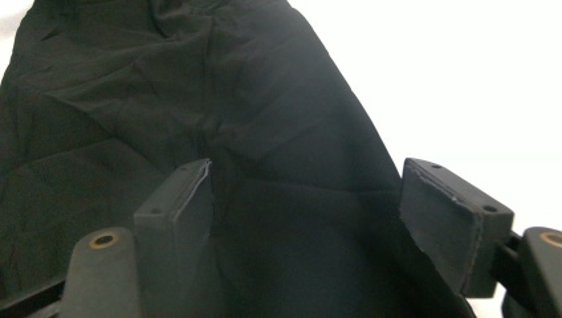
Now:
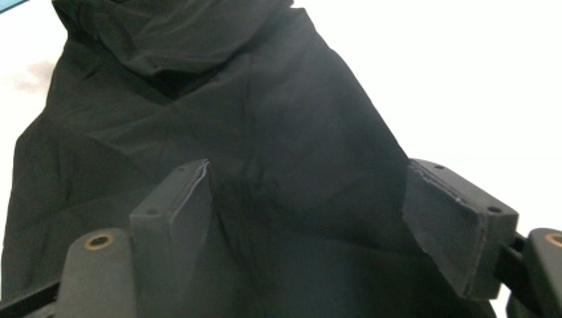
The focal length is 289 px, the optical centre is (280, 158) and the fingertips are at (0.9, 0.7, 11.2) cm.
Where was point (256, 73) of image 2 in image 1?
[217, 34]
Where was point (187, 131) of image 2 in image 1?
[147, 89]
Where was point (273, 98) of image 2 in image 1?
[234, 57]
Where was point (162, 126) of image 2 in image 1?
[122, 84]
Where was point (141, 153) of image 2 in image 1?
[100, 109]
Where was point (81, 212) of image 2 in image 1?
[40, 167]
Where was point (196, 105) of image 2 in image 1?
[157, 64]
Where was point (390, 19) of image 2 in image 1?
out of view
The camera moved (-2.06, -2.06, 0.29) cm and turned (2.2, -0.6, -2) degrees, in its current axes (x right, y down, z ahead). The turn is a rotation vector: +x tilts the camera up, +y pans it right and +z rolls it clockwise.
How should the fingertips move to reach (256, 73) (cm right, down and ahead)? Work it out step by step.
Match in image 1: (217, 34)
Lens distortion: small
With the camera's turn undone = (217, 34) rotated by (-2.2, 0.6, 2) degrees = (225, 45)
Shift in x = 225 − 256 = -31 px
Pixels from centre = 225 − 280 = -55 px
Depth = (focal length × move right − pixels from centre × move ahead) ÷ shift = (289 × (-2.06) − (-55) × 0.29) ÷ (-31) = (-595.34 − (-15.95)) ÷ (-31) = -579.39 ÷ (-31) = 18.7 cm
Right of the camera = (x − centre x) × depth ÷ focal length = (256 − 280) × 18.7 ÷ 289 = -1.6 cm
Down from the camera = (y − centre y) × depth ÷ focal length = (73 − 158) × 18.7 ÷ 289 = -5.5 cm
Offset = (right, down, depth) − fingertips = (-1.6, -5.5, 18.7) − (0.9, 0.7, 11.2) = (-2.5, -6.2, 7.5) cm
Between the fingers? no
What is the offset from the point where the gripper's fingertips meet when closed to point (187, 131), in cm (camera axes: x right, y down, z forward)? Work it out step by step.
Match in image 1: (147, 89)
Lens distortion: small
With the camera's turn undone = (147, 89) rotated by (-2.2, 0.6, 2) degrees = (154, 96)
Shift in y = 96 − 131 = -35 px
Pixels from centre = 96 − 158 = -62 px
Depth = (focal length × move down − pixels from centre × move ahead) ÷ shift = (289 × (-2.06) − (-62) × 0.29) ÷ (-35) = (-595.34 − (-17.98)) ÷ (-35) = -577.36 ÷ (-35) = 16.5 cm
Right of the camera = (x − centre x) × depth ÷ focal length = (187 − 280) × 16.5 ÷ 289 = -5.3 cm
Down from the camera = (y − centre y) × depth ÷ focal length = (131 − 158) × 16.5 ÷ 289 = -1.5 cm
Offset = (right, down, depth) − fingertips = (-5.3, -1.5, 16.5) − (0.9, 0.7, 11.2) = (-6.2, -2.2, 5.3) cm
Between the fingers? no
